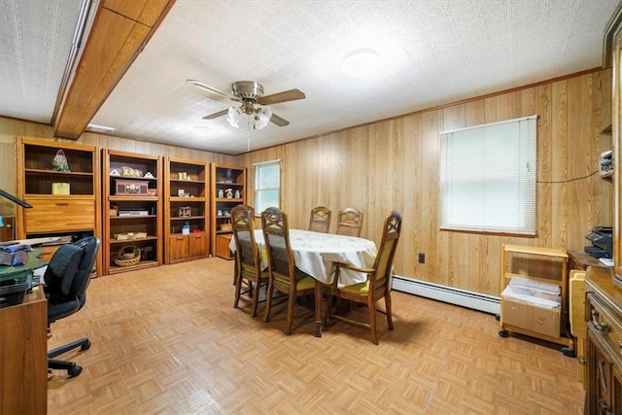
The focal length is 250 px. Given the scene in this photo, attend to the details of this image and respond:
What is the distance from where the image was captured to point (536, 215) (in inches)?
96.1

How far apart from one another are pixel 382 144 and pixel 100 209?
4.45 metres

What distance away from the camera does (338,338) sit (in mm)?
2174

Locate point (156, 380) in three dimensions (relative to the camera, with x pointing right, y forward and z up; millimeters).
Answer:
(-1017, 1649, -1142)

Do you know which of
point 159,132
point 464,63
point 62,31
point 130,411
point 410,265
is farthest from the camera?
point 159,132

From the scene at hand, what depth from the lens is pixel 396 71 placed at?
2209 millimetres

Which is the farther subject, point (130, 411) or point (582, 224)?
point (582, 224)

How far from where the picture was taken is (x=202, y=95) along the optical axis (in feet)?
8.94

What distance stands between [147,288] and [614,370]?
13.7ft

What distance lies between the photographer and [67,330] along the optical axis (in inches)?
88.1

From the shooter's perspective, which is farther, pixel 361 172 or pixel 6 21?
pixel 361 172

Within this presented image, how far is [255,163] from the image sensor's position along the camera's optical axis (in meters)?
5.64

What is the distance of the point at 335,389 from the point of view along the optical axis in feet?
5.21

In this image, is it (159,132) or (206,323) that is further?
(159,132)

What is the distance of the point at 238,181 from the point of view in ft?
19.6

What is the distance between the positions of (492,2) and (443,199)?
1.98m

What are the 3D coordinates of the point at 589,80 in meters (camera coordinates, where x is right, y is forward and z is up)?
(2.43, 2.18, 1.11)

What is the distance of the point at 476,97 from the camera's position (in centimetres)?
273

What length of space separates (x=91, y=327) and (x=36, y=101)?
2.65 m

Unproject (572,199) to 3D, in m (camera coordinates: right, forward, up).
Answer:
(2.39, 2.28, 0.07)

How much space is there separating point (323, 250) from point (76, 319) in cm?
254

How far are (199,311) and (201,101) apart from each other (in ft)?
7.71

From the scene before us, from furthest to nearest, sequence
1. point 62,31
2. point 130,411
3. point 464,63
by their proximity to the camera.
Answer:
point 464,63 → point 62,31 → point 130,411
